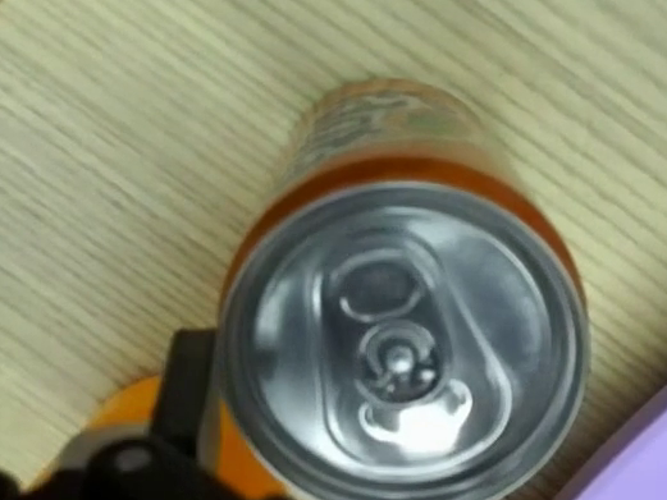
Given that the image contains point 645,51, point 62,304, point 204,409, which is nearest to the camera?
point 204,409

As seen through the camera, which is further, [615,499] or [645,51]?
[615,499]

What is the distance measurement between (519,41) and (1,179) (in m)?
0.136

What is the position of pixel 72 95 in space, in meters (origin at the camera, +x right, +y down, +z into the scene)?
(-0.066, -0.039, 0.236)

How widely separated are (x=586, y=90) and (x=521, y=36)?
0.81 inches

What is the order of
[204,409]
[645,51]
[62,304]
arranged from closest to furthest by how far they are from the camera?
[204,409] → [645,51] → [62,304]

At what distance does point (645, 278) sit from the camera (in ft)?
0.797

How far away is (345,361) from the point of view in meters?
0.143

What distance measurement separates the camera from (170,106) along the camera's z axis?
0.773ft

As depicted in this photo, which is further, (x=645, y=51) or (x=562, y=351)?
(x=645, y=51)

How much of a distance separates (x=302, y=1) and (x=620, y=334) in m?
0.118

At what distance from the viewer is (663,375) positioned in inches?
9.85

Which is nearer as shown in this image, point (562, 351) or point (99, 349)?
point (562, 351)

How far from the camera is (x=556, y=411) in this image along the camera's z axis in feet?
0.469

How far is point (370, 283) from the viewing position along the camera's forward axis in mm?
140

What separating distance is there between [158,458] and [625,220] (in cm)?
16.0

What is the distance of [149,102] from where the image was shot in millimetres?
236

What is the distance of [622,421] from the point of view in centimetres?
25.5

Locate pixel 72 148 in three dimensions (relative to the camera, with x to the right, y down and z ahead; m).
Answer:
(-0.067, -0.026, 0.240)

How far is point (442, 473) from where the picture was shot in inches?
5.73

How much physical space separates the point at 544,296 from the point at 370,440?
3.5 cm

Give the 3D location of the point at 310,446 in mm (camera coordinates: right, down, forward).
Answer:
(-4, 31, 146)

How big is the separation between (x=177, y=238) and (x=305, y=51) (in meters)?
0.059
